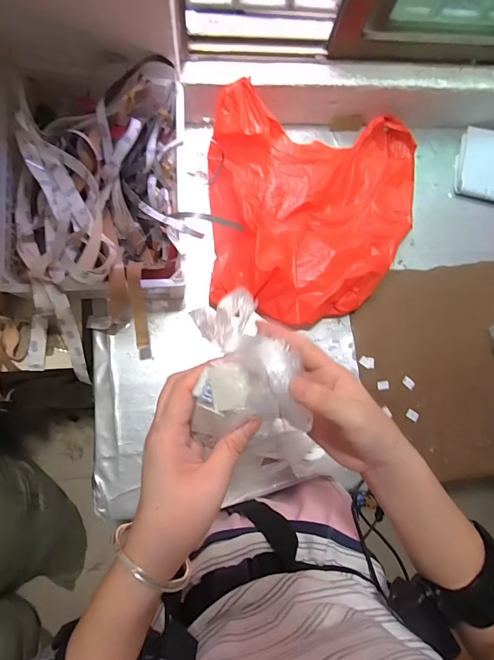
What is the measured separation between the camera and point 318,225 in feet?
2.51

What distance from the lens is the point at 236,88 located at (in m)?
0.65

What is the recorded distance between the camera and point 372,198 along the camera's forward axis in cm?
78.3

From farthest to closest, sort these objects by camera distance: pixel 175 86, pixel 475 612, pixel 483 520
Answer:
pixel 483 520 > pixel 175 86 > pixel 475 612

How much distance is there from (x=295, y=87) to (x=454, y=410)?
2.474 feet

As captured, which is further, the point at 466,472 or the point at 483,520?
the point at 483,520

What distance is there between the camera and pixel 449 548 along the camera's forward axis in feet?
1.03

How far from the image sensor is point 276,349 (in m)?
0.29

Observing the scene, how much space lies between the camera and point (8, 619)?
109.7cm

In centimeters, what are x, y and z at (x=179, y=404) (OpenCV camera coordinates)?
(-4.7, 5.2, 25.1)

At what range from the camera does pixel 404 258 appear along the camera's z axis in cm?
80.6

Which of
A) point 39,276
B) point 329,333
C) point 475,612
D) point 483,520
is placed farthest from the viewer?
point 483,520

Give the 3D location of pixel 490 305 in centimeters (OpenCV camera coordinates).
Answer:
(53.8, -5.4, 79.6)

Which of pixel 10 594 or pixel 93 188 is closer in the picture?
pixel 93 188

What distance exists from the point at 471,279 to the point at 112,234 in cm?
74.3

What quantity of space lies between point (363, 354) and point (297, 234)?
28.9 cm

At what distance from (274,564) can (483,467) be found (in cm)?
63.7

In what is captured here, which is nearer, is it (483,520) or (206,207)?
(206,207)

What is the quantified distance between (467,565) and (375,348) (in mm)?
476

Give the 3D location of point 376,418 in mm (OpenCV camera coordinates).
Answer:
(103, 70, 286)

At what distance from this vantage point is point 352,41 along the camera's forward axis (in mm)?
666

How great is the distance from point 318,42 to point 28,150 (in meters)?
0.59

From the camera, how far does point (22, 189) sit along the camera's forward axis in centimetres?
59.6
